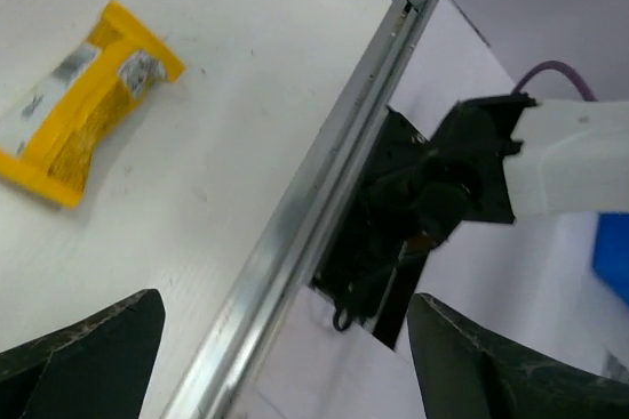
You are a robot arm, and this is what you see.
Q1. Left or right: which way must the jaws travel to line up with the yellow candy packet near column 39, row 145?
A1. left

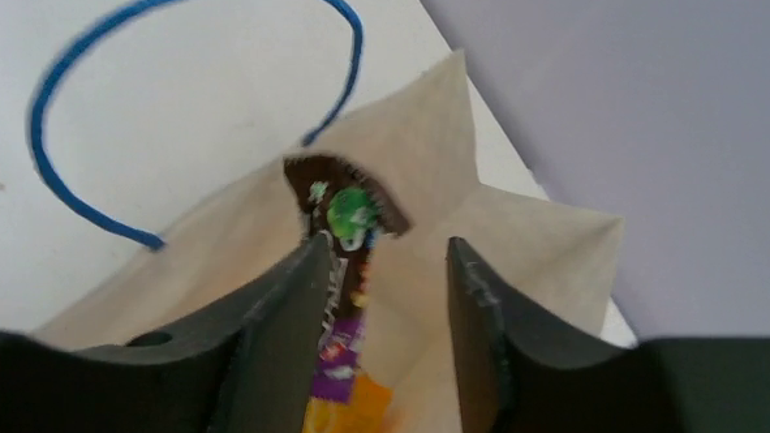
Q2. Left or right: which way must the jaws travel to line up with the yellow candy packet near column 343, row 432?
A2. left

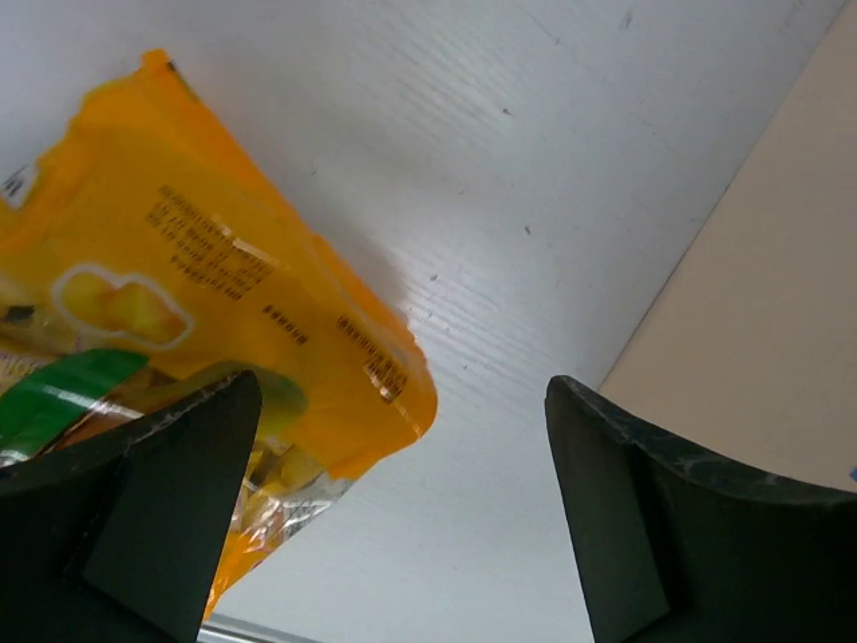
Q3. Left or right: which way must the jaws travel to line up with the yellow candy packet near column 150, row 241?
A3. left

